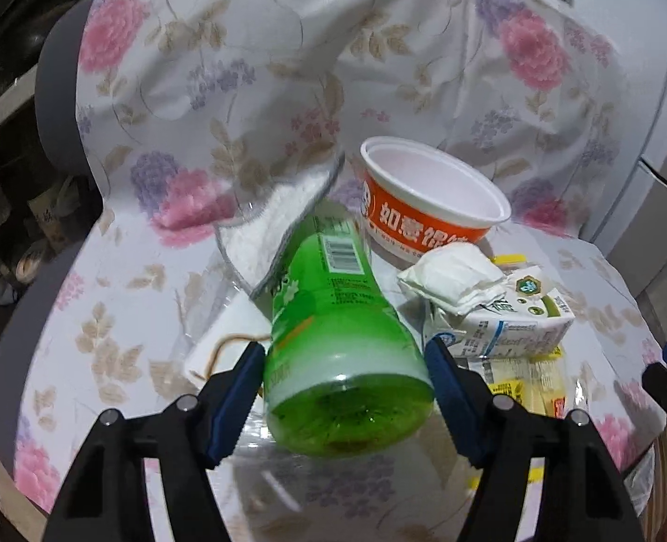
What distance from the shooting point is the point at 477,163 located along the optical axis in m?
0.300

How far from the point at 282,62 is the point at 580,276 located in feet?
1.360

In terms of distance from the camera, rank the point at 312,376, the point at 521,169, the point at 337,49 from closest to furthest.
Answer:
the point at 312,376 → the point at 337,49 → the point at 521,169

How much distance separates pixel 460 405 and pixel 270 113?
274 mm

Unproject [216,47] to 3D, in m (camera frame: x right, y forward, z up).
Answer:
(-0.111, 0.192, 0.209)

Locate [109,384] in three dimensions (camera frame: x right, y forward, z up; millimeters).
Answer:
(-184, 168, -91)

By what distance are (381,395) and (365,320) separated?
0.027 meters

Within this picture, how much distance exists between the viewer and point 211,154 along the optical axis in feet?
0.862

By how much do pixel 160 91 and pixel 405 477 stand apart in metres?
0.385

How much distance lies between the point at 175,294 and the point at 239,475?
169 mm

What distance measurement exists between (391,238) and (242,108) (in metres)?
0.187

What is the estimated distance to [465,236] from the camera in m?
0.207

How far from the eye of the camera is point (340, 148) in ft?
0.948

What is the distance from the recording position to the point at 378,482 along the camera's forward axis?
5.27 inches

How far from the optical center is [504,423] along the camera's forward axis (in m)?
0.061

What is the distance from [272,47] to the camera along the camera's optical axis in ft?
0.652

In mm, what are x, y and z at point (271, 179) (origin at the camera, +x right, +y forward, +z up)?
(-68, 299, 100)

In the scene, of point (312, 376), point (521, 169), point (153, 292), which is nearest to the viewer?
point (312, 376)

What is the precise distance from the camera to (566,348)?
201mm

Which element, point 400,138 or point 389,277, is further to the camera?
point 400,138

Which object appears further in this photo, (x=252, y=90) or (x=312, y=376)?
(x=252, y=90)

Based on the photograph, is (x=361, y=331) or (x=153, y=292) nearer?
(x=361, y=331)

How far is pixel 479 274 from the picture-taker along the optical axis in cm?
16.7
